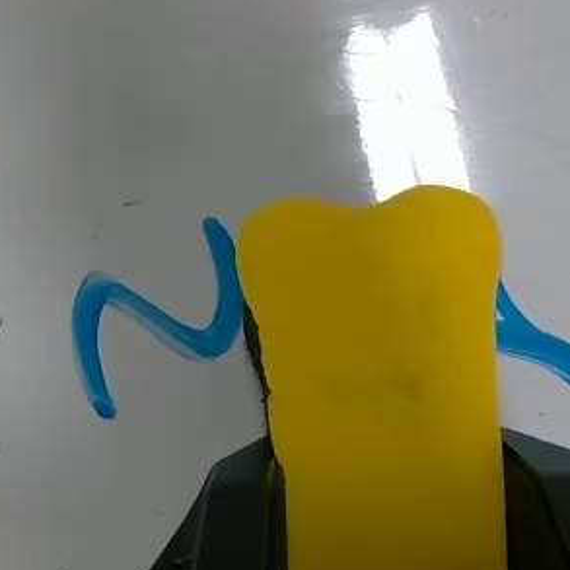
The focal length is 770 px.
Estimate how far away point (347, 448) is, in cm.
8.4
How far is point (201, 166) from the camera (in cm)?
12.8
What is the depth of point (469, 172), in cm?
12.8
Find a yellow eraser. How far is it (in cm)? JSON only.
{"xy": [384, 534], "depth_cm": 8.2}
